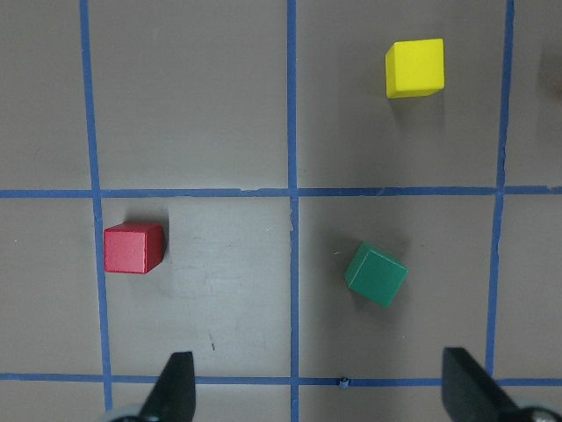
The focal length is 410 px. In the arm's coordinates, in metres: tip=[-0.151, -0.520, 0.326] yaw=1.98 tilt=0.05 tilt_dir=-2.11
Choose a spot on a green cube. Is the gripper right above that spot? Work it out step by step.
Green cube: pixel (375, 276)
Going straight down, the gripper lands at: (303, 239)
Offset right in the image: about 0.077 m
Offset up in the image: about -0.034 m
Image right, in the arm's axes = (cos(yaw), sin(yaw)) = (cos(1.98), sin(1.98)) = (-0.398, 0.917)
Image up, in the arm's axes = (-sin(yaw), cos(yaw)) = (-0.917, -0.398)
Move = offset right * image right + offset up * image up = 0.077 * (-0.398, 0.917) + (-0.034) * (-0.917, -0.398) = (0.001, 0.084) m
New position = tip + move = (-0.151, -0.520) + (0.001, 0.084) = (-0.150, -0.436) m
Distance to move = sqrt(0.001^2 + 0.084^2) = 0.084 m
Lined up (within 0.02 m)? 0.084 >= 0.02, so no
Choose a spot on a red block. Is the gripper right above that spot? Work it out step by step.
Red block: pixel (133, 245)
Going straight down, the gripper lands at: (303, 239)
Offset right in the image: about -0.188 m
Offset up in the image: about 0.003 m
Image right, in the arm's axes = (cos(yaw), sin(yaw)) = (cos(1.98), sin(1.98)) = (-0.398, 0.917)
Image up, in the arm's axes = (-sin(yaw), cos(yaw)) = (-0.917, -0.398)
Move = offset right * image right + offset up * image up = -0.188 * (-0.398, 0.917) + 0.003 * (-0.917, -0.398) = (0.072, -0.174) m
New position = tip + move = (-0.151, -0.520) + (0.072, -0.174) = (-0.079, -0.694) m
Distance to move = sqrt(0.072^2 + (-0.174)^2) = 0.188 m
Lined up (within 0.02 m)? 0.188 >= 0.02, so no
